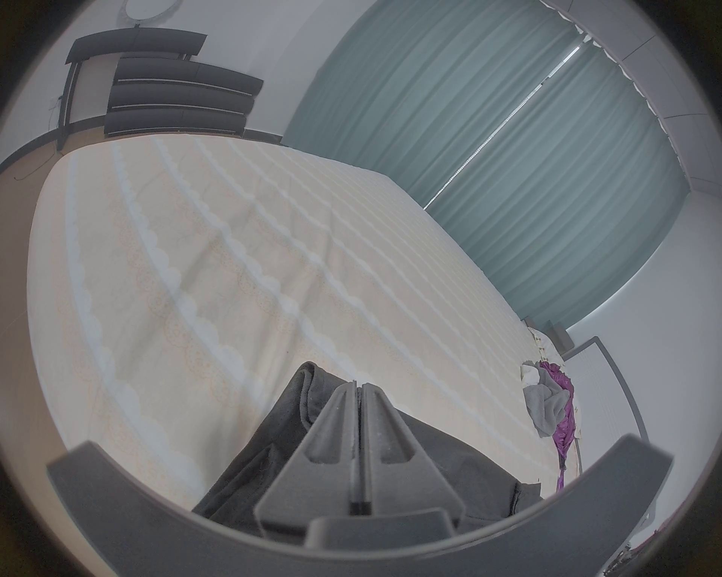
Given the spot at (254, 197) and the spot at (376, 192), the farther one from the lens is the spot at (376, 192).
The camera depth at the spot at (373, 190) is 69.8 centimeters.
The spot at (288, 307) has a depth from the camera of 18.5 centimeters.
As for the spot at (498, 282) and the spot at (484, 175), the farther away is the spot at (498, 282).
The distance from the camera to the spot at (425, 126) comes out to 122.4 centimeters.
The direct distance between the spot at (498, 282) and the spot at (373, 190) works out to 138.5 centimeters.
